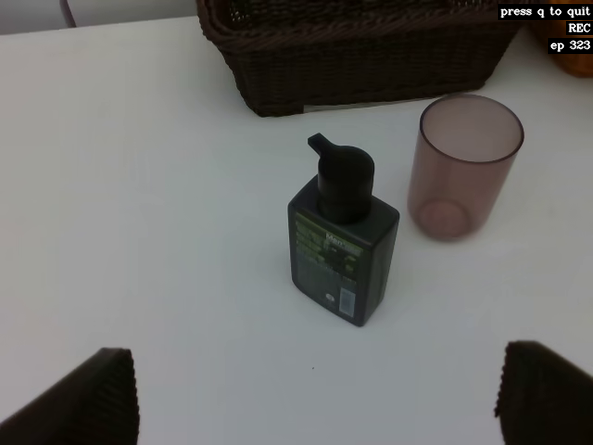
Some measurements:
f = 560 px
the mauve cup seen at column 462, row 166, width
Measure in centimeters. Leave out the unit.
6.6

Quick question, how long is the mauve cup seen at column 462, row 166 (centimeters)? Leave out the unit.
11.2

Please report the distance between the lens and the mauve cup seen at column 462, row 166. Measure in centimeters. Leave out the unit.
36.3

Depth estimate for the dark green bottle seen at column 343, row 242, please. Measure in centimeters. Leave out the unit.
32.8

